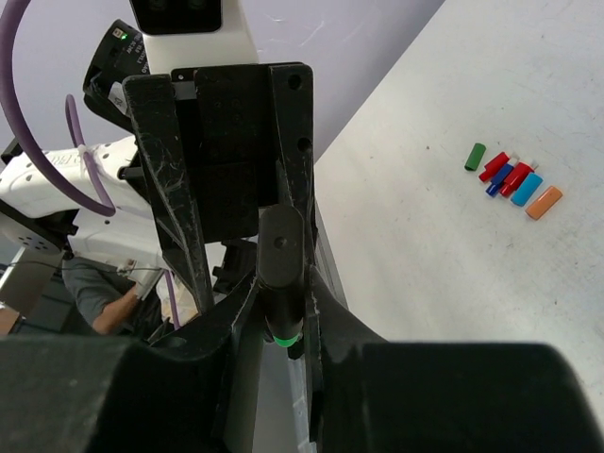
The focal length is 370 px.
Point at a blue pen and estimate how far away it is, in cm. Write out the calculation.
Position in the image: (497, 179)
Endpoints: (489, 194), (513, 157)
Span in pixels = √((513 - 489)² + (194 - 157)²) = 44 px
Actual span ≈ 4.7 cm
Distance = focal length × actual span / span in pixels = 370 × 4.7 / 44 = 39.5 cm
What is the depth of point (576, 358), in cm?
26.3
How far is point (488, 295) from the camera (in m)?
0.337
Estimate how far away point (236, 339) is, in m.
0.077
